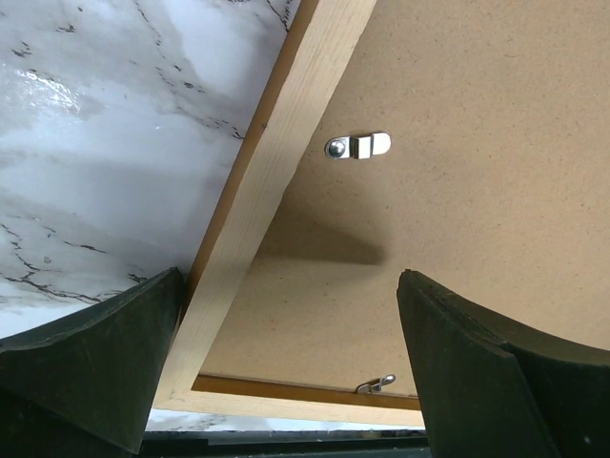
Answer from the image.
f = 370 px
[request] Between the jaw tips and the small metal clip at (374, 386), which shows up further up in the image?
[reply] the jaw tips
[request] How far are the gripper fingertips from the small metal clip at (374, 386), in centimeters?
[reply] 10.8
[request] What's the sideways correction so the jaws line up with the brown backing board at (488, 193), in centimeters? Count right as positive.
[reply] +8.5
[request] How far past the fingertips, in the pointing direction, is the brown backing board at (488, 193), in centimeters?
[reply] 3.5
